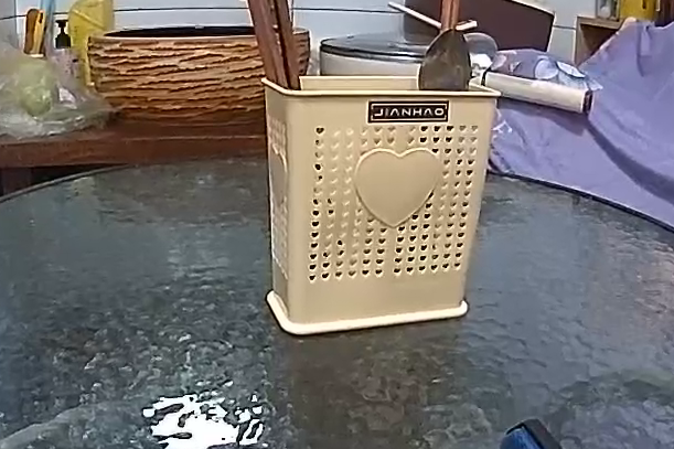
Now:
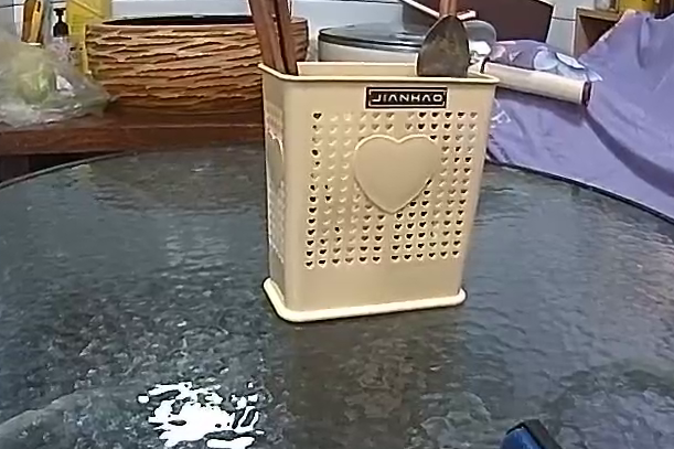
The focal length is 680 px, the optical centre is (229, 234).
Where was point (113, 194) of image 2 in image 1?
[114, 208]
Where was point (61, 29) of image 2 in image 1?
[63, 40]
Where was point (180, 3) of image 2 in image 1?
[182, 14]
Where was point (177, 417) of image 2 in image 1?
[182, 430]
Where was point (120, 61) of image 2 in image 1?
[122, 73]
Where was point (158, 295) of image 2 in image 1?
[161, 309]
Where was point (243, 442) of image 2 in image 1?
out of view
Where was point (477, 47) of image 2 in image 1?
[478, 60]
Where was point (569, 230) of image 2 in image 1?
[571, 240]
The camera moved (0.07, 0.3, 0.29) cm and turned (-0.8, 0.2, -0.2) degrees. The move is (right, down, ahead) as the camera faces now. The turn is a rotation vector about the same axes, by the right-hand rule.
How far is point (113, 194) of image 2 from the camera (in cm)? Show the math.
Same point in image 1: (114, 208)
Lens distortion: small
Corrected for the turn = (114, 208) rotated by (0.8, -0.2, 0.2) degrees = (112, 198)
Parallax in y = 198 - 194 = 4 px, too small to triangulate
Estimated depth ~ 68.7 cm
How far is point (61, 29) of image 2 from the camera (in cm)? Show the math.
Same point in image 1: (63, 40)
Lens distortion: too large to triangulate
Estimated depth ~ 130.3 cm
